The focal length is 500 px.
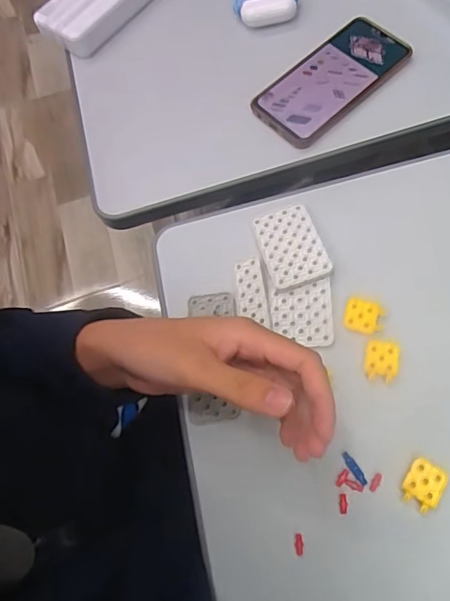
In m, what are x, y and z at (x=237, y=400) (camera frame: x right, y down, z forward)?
(0.009, 0.050, 0.269)

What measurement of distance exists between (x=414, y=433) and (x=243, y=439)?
0.123 meters

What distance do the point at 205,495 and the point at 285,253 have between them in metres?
0.189

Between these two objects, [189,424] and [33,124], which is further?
[33,124]

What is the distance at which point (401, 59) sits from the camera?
454mm

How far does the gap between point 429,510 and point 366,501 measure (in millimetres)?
42

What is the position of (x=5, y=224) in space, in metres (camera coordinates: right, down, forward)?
(-0.493, -0.183, 1.216)

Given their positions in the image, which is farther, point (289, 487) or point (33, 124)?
point (33, 124)

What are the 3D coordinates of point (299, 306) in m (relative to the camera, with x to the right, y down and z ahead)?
(0.063, 0.003, 0.401)

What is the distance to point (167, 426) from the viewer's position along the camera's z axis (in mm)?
397

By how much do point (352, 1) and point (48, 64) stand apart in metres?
1.116

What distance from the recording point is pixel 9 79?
1.353 m

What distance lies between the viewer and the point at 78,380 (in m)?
0.344

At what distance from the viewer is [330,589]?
33.6 cm

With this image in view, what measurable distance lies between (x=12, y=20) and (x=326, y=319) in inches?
57.16

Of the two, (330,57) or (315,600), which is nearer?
(315,600)

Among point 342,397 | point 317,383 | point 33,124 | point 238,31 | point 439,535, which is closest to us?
point 317,383

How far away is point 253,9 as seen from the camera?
1.616 ft

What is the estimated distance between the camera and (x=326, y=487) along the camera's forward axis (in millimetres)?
358

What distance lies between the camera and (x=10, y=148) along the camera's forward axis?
1.289 metres

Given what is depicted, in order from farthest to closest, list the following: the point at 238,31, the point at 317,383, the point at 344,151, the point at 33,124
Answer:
1. the point at 33,124
2. the point at 238,31
3. the point at 344,151
4. the point at 317,383

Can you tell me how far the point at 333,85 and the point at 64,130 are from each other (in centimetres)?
101.1

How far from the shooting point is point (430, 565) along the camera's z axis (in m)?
0.327
